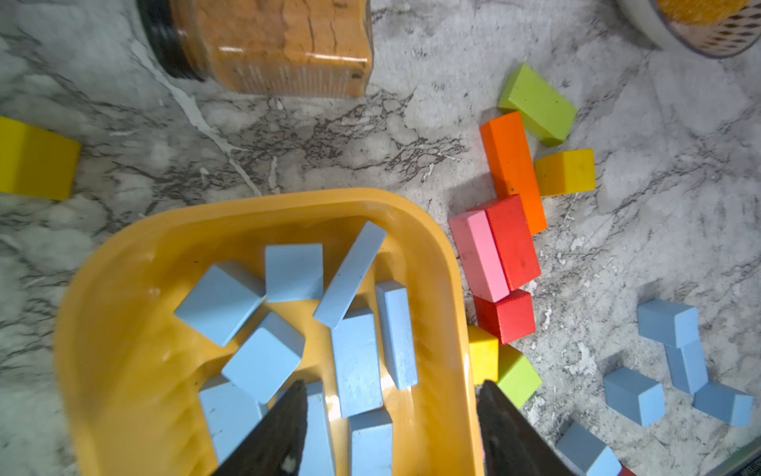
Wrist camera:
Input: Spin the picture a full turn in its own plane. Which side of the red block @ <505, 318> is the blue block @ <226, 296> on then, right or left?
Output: Left.
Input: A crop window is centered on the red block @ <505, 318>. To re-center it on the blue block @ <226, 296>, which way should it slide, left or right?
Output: Left.
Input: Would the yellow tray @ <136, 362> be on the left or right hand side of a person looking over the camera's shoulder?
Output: Left.
